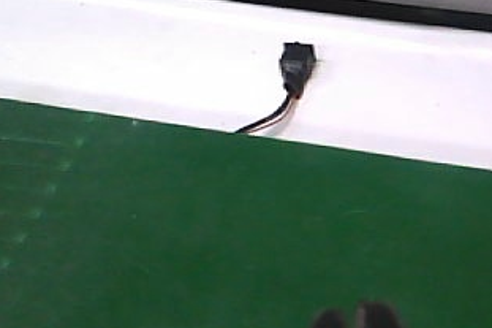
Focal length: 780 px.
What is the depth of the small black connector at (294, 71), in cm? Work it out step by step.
True size: about 3.4 cm
Edge pixels: (289, 92), (302, 43)
Size in the image = sqrt((302 - 289)^2 + (92 - 43)^2) = 51 px
Distance from the camera = focal length * true size / size in the image = 780 * 3.4 / 51 = 52.0 cm
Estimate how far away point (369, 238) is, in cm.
34.7
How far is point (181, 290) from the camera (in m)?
0.339
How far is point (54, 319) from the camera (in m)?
0.335
